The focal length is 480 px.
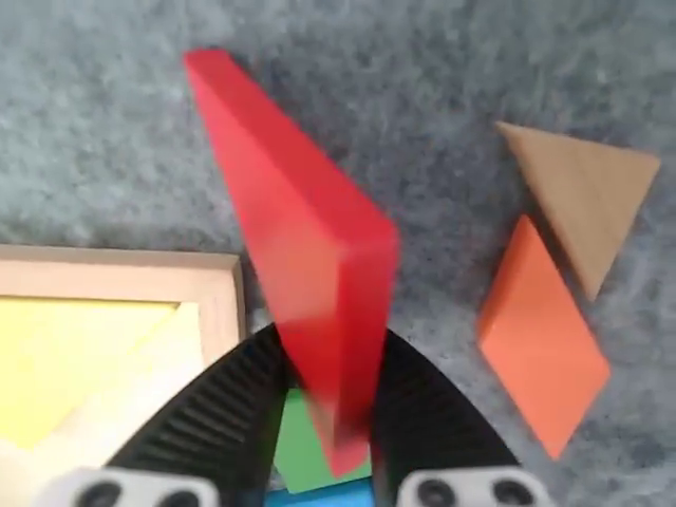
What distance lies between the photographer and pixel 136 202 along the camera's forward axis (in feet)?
0.381

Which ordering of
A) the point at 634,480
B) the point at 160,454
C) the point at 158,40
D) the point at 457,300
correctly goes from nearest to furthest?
the point at 160,454, the point at 158,40, the point at 457,300, the point at 634,480

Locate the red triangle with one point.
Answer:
(296, 243)

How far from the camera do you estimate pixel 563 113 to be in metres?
0.104

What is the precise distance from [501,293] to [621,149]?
40mm

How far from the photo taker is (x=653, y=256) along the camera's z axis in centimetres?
11.6

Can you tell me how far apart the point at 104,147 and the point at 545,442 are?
0.446 ft

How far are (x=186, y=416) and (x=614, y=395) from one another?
0.374ft

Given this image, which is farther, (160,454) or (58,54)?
(58,54)

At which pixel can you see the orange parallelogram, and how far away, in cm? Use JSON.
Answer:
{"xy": [541, 337], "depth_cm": 11.8}

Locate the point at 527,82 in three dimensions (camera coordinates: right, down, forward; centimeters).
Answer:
(4.1, -3.5, 10.2)

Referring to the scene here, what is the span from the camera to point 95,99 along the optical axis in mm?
107

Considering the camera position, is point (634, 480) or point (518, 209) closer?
point (518, 209)

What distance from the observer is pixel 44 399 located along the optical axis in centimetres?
12.9

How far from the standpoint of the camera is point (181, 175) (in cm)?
11.3

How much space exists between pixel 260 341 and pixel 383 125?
0.056m

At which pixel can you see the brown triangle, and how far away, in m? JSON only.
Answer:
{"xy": [587, 184], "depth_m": 0.102}

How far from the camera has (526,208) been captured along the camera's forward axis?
0.113m

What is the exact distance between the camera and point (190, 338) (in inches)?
4.79

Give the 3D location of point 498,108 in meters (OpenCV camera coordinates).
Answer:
(0.036, -0.030, 0.104)
